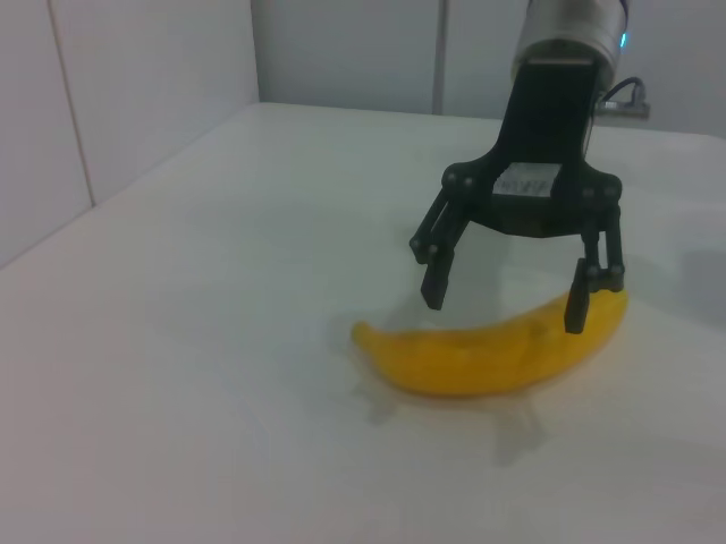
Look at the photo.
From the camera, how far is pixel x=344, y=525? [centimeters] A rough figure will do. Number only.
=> 31
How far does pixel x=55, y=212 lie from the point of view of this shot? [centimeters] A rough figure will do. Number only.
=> 57
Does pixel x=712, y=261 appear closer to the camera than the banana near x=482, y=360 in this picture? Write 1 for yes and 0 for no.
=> 0
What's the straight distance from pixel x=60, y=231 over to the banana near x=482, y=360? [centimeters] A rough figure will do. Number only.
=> 38
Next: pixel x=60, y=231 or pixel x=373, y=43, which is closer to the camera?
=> pixel x=60, y=231
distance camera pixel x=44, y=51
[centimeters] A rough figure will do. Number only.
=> 52
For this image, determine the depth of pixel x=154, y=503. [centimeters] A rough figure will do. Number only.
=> 33
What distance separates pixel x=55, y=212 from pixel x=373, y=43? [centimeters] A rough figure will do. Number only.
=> 43
